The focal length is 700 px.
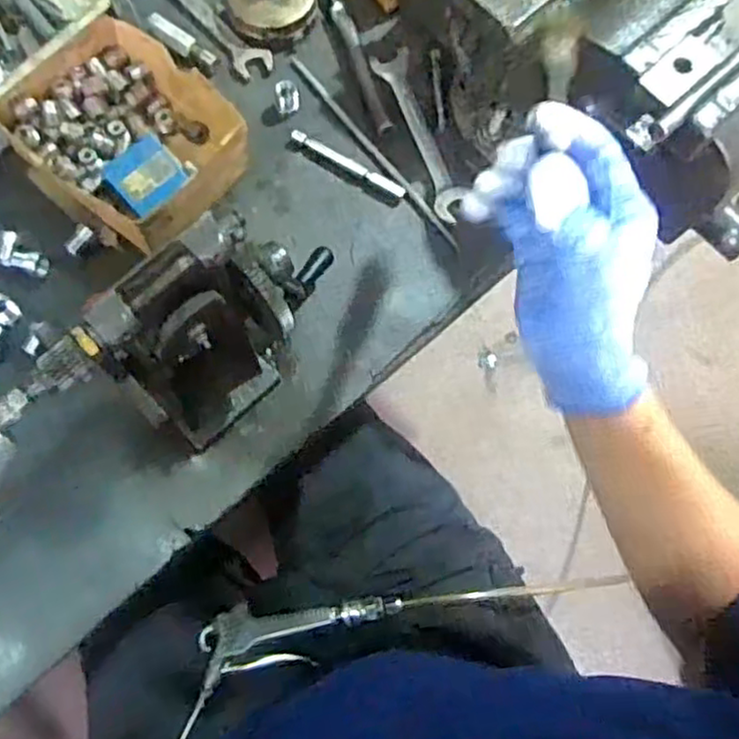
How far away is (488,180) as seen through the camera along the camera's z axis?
37.9 centimetres

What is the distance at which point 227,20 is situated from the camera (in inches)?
24.75

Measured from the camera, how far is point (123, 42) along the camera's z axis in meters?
0.573

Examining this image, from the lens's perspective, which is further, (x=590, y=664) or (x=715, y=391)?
(x=715, y=391)

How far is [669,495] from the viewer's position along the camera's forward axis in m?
0.395

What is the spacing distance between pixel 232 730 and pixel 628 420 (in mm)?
399

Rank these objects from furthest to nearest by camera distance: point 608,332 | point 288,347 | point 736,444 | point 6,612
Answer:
point 736,444 > point 288,347 > point 6,612 > point 608,332

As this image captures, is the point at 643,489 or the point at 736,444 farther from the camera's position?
the point at 736,444

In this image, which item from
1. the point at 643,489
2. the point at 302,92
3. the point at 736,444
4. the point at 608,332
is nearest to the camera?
the point at 608,332

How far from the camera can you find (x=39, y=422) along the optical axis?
0.504 meters

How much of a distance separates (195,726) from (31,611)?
18.2 cm

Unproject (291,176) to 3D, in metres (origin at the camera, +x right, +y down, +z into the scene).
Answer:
(-0.066, -0.160, 0.591)

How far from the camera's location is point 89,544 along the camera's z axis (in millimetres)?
485

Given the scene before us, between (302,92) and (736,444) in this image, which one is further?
(736,444)

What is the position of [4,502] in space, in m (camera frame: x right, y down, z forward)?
(-0.263, 0.096, 0.485)

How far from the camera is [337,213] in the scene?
1.925 ft

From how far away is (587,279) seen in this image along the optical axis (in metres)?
0.330

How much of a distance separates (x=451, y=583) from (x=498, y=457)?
52.3 cm

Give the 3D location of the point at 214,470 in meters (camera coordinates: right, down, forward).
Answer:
(-0.115, 0.075, 0.509)

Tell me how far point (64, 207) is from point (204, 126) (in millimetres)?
133

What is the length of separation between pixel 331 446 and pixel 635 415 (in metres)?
0.304

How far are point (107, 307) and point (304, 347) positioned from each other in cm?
21.5

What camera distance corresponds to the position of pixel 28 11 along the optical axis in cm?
58.3
